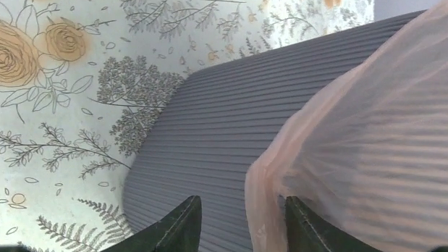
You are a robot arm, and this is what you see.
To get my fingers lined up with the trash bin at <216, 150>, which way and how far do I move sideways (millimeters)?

20 mm left.

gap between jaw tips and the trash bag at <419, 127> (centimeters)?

8.0 cm.

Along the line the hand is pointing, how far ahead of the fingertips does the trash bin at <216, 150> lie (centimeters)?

5.5 cm.

